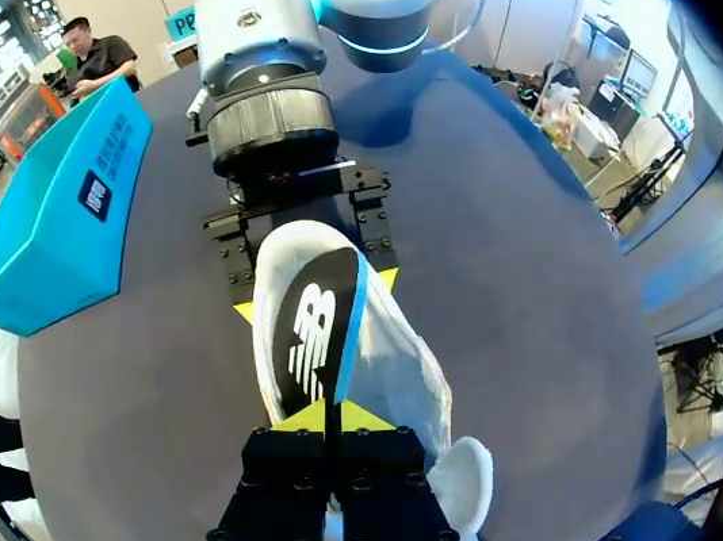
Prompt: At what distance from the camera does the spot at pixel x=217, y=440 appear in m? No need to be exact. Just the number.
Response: 0.19

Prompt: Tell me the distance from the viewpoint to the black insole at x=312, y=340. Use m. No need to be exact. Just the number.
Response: 0.12

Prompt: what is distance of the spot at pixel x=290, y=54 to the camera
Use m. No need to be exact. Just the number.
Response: 0.15

